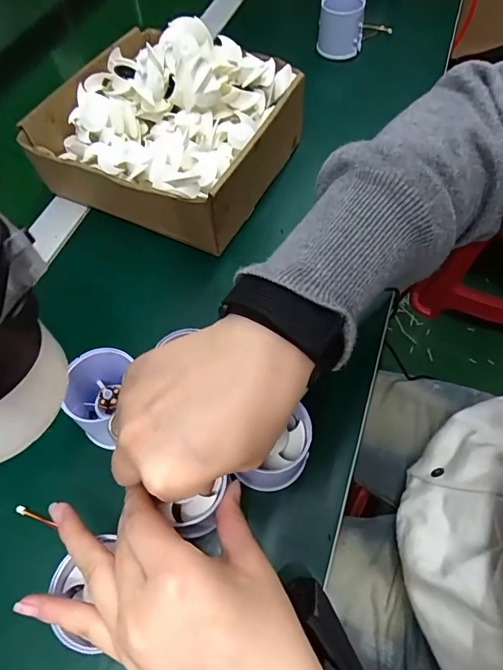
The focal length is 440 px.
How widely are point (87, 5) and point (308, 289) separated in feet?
4.761

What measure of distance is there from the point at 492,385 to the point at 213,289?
1.048m

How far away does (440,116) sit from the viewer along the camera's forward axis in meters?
0.231

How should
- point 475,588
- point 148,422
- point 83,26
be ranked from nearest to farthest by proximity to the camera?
1. point 148,422
2. point 475,588
3. point 83,26

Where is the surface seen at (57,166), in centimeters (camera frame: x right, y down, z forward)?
(-16.7, -14.5, 37.5)

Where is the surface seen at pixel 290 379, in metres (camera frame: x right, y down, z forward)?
(0.017, 0.019, 0.188)

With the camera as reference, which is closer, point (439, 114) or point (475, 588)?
point (439, 114)

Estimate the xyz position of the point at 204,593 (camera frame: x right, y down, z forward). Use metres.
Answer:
(-0.019, 0.105, 0.176)

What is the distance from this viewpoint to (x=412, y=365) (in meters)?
1.174

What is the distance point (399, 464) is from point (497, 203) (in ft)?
1.165

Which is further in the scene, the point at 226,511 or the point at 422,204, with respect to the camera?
the point at 226,511

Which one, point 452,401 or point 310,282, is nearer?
point 310,282

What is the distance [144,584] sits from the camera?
181 mm

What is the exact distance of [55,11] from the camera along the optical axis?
125.6 centimetres

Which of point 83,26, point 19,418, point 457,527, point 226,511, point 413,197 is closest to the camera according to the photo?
point 19,418

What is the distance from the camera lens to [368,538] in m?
0.469

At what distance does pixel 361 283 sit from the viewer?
201 mm

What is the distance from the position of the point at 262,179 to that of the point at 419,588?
0.390 metres

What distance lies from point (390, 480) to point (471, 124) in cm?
41.2

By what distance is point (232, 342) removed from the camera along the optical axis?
19.0 centimetres

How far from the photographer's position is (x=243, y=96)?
40.0cm

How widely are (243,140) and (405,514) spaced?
14.89 inches

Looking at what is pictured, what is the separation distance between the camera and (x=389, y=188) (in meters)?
0.212
